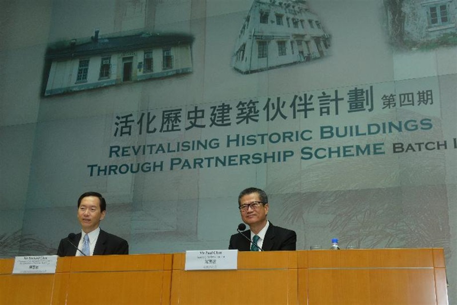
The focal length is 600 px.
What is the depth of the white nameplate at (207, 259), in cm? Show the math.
Edge pixels: (184, 260), (237, 259)
True size across the view ≈ 23.1 cm
Apparent size = √((237 − 184)² + (260 − 259)²) = 53 px
Depth = focal length × true size / apparent size = 600 × 23.1 / 53 = 261.5 cm
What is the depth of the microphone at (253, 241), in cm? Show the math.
Edge pixels: (240, 223), (260, 250)
True size across the view ≈ 16.7 cm
Apparent size = √((260 − 240)² + (250 − 223)²) = 34 px
Depth = focal length × true size / apparent size = 600 × 16.7 / 34 = 294.7 cm
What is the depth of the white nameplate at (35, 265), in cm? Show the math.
Edge pixels: (13, 265), (57, 264)
True size across the view ≈ 21.3 cm
Apparent size = √((57 − 13)² + (265 − 264)²) = 44 px
Depth = focal length × true size / apparent size = 600 × 21.3 / 44 = 290.5 cm
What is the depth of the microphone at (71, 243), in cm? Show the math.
Edge pixels: (86, 234), (86, 255)
True size across the view ≈ 11.3 cm
Apparent size = 255 − 234 = 21 px
Depth = focal length × true size / apparent size = 600 × 11.3 / 21 = 322.9 cm
